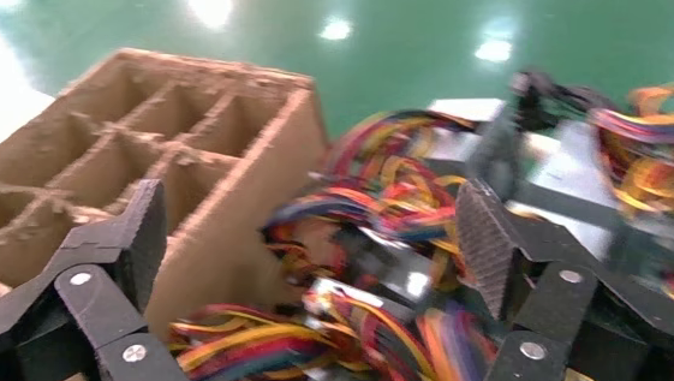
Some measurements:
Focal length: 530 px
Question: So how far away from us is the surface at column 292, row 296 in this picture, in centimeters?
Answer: That's 46.8 cm.

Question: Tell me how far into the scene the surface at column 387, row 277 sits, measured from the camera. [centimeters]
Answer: The depth is 37.1 cm.

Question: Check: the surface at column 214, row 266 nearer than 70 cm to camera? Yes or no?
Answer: yes

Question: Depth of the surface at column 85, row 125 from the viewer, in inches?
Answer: I'd estimate 20.6 in.

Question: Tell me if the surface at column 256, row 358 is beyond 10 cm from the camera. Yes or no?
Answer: yes

